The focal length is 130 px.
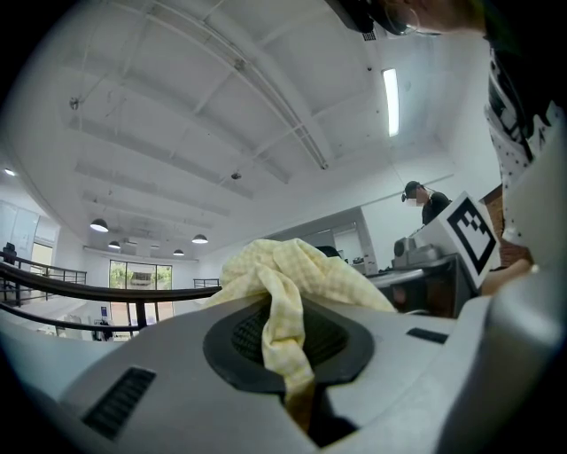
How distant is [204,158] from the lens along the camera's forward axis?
8.845 ft

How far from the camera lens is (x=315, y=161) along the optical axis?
2934mm

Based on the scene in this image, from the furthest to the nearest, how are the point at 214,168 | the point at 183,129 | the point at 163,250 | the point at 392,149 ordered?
1. the point at 163,250
2. the point at 214,168
3. the point at 392,149
4. the point at 183,129

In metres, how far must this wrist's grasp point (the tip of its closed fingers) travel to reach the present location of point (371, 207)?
3.11

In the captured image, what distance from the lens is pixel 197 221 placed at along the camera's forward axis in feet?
16.55

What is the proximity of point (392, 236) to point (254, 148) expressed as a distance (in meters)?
3.44

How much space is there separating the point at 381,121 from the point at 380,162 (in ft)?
2.99

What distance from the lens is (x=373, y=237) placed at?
2.44m

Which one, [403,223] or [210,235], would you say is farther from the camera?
[210,235]

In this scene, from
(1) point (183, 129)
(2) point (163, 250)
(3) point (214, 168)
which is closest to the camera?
(1) point (183, 129)

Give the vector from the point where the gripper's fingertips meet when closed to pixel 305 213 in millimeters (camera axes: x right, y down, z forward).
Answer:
(595, -397, 3283)

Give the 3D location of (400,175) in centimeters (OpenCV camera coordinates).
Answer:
(254.5, -110.1, 218.3)

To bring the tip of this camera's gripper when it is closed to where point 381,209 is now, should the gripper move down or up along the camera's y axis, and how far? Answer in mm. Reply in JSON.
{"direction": "up", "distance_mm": 406}

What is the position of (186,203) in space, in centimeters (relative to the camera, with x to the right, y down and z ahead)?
(-315.1, -76.3, 383.0)

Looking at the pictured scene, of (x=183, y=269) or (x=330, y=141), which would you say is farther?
(x=183, y=269)

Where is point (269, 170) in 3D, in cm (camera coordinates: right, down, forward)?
(-30.5, -141.4, 321.0)

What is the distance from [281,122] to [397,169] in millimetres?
2620

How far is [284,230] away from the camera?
3.75 meters

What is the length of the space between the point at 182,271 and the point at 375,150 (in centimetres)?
850.7

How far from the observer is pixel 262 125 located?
216.1cm

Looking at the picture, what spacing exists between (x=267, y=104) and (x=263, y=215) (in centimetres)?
300.6

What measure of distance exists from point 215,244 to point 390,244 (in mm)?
6103

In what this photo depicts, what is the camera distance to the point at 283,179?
11.993 feet

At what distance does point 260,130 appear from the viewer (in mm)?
2271

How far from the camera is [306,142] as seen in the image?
2425mm

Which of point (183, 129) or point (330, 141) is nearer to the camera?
point (183, 129)

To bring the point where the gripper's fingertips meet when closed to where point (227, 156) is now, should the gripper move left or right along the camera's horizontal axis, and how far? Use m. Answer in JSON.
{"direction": "left", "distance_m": 1.294}
